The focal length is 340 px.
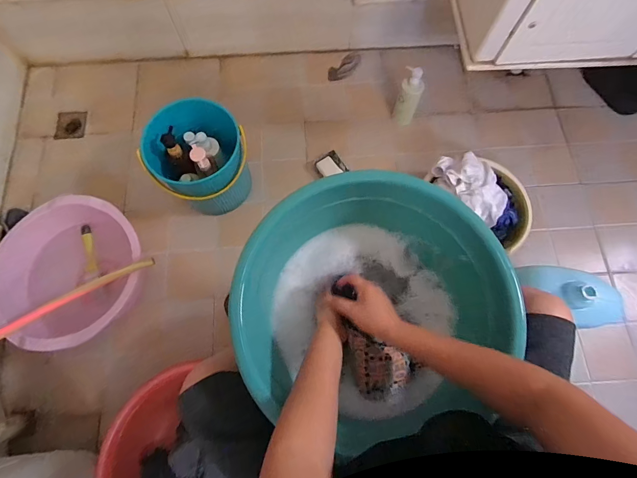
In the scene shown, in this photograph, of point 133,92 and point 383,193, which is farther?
point 133,92

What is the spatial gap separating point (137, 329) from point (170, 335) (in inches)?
3.69

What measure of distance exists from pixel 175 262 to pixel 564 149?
1369 mm

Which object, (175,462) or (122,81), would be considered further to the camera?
(122,81)

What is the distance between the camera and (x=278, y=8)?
1.616 metres

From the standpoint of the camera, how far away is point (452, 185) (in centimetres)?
92.4

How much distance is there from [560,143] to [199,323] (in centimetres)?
136.0

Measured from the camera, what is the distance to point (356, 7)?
3.863ft

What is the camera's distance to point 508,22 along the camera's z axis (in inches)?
28.37

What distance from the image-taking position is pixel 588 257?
3.525ft

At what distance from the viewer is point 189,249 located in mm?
1093

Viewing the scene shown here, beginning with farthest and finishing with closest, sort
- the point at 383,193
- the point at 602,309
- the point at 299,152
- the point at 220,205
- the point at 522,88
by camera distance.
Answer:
the point at 522,88, the point at 299,152, the point at 220,205, the point at 602,309, the point at 383,193

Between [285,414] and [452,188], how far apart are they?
739 mm

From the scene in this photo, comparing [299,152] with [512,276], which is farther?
[299,152]

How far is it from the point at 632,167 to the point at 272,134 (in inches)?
51.24

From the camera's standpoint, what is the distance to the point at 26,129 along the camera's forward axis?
3.909ft

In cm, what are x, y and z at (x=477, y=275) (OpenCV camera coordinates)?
(26.6, 6.0, 56.9)

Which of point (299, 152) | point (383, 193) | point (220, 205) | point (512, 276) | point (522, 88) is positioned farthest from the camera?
point (522, 88)

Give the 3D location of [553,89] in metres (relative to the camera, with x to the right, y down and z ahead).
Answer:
(0.876, -0.559, 1.279)

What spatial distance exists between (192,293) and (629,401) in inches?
51.31

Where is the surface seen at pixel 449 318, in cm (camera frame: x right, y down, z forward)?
(24.6, 15.0, 63.5)

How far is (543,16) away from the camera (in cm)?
69.7

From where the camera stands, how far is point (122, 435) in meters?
0.778
